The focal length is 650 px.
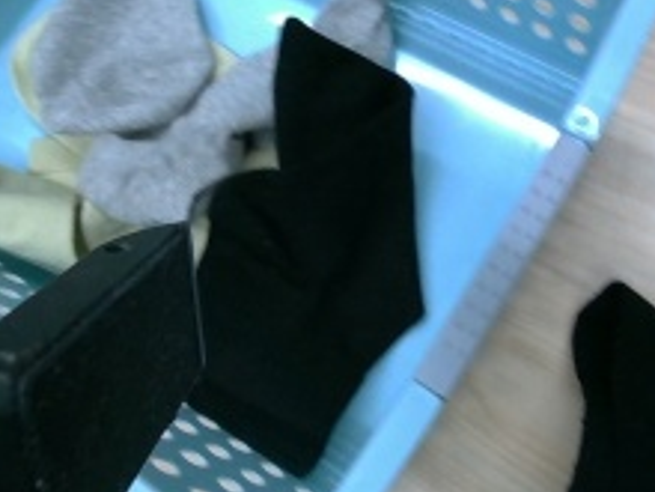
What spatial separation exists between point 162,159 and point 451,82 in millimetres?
121

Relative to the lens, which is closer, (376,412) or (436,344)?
(436,344)

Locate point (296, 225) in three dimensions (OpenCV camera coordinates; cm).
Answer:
(-1.0, -0.8, 24.2)

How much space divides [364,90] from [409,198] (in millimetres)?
45

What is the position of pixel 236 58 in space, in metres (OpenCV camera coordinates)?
(-0.040, -0.085, 0.299)

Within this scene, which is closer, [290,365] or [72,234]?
[290,365]

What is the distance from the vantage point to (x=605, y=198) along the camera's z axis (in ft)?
0.796

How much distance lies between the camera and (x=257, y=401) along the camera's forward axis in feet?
0.795

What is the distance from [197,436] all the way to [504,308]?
0.389ft

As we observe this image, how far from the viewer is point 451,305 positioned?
0.250 m

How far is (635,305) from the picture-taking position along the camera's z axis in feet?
0.746

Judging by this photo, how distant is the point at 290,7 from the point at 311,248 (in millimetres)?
126

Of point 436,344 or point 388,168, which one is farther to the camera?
point 388,168

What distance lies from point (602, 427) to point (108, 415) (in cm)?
19.9

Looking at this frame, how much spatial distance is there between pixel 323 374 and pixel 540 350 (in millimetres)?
82

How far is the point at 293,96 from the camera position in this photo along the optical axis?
23.3cm

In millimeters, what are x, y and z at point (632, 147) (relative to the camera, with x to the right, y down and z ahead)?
(123, -39, 243)

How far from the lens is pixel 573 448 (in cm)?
22.9

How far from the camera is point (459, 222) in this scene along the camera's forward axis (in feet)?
0.841

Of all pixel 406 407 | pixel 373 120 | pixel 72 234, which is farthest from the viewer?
pixel 72 234

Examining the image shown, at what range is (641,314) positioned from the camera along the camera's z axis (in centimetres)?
22.6

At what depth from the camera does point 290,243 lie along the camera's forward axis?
24.6cm

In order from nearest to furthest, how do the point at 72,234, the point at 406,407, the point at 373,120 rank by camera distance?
the point at 406,407 → the point at 373,120 → the point at 72,234
